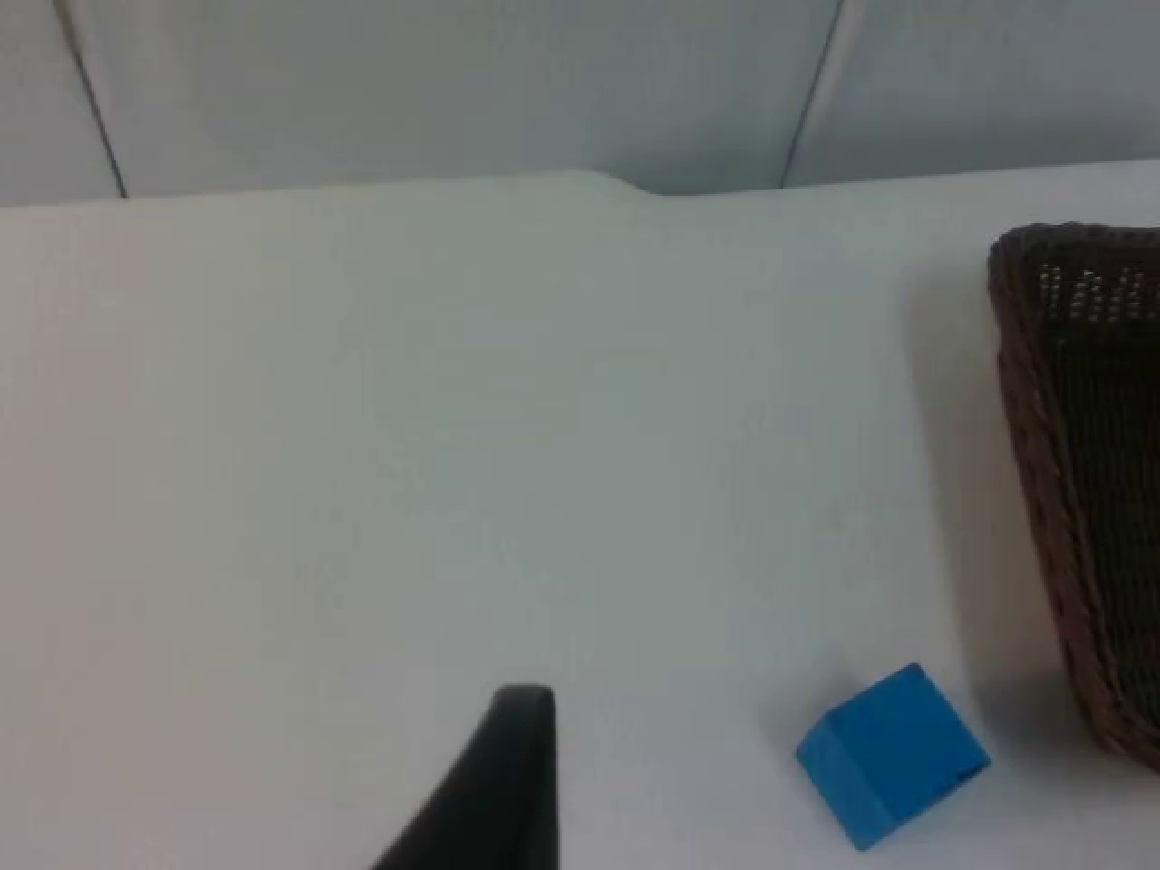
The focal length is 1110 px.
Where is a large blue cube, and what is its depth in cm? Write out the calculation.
Position in the image: (892, 753)
Edges: (823, 797), (954, 709)
Size in the image = sqrt((954 - 823)^2 + (797 - 709)^2) = 158 px
True size ≈ 6.7 cm
Depth = focal length * true size / size in the image = 1110 * 6.7 / 158 = 47.1 cm
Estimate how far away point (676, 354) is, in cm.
60.7
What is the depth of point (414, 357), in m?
0.589
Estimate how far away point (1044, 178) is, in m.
0.714
